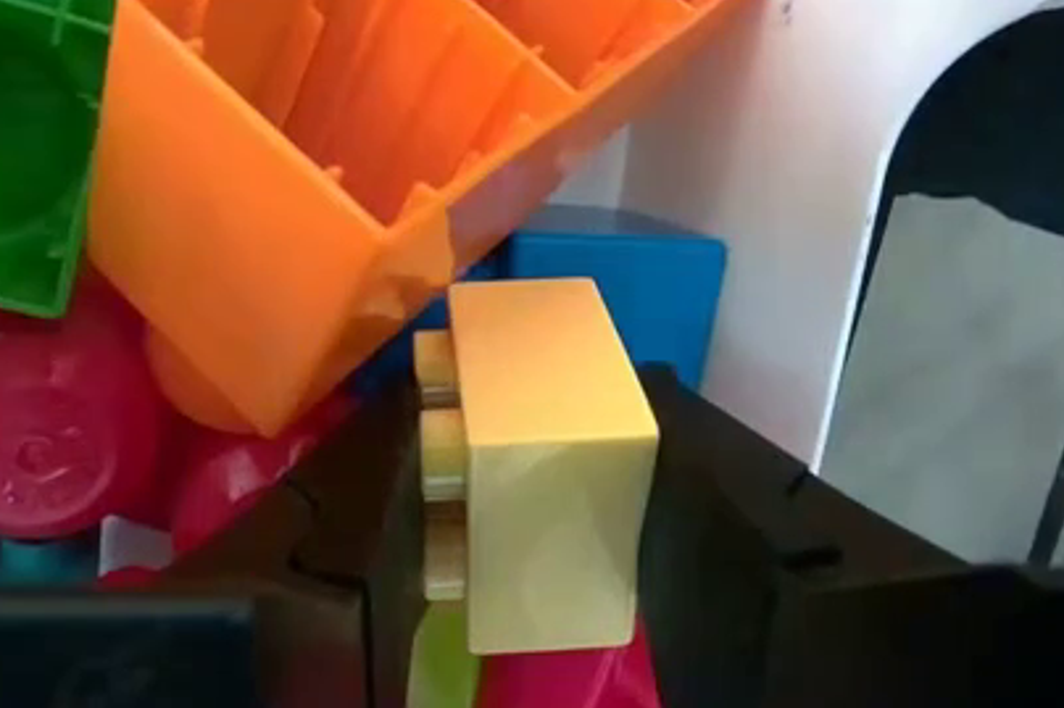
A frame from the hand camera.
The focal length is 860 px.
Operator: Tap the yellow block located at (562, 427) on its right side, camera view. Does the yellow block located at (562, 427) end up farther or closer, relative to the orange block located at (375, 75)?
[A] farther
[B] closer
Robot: [B]
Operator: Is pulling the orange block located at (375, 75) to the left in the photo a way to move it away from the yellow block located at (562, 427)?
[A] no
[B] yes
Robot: [B]
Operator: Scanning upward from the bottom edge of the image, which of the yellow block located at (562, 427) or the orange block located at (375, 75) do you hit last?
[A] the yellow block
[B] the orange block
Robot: [B]
